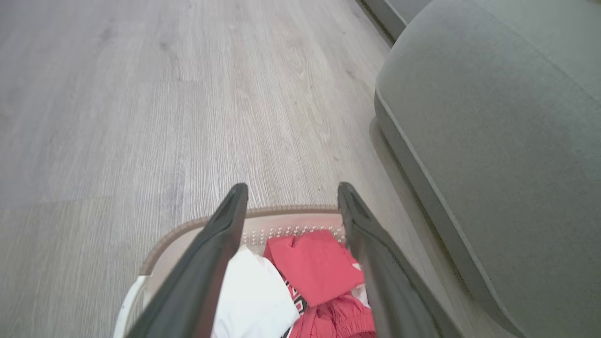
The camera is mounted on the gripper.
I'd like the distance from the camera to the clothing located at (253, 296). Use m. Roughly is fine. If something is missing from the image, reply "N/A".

0.27 meters

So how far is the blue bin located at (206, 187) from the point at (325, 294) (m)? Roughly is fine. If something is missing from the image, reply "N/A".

N/A

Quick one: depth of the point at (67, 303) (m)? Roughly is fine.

0.32 meters

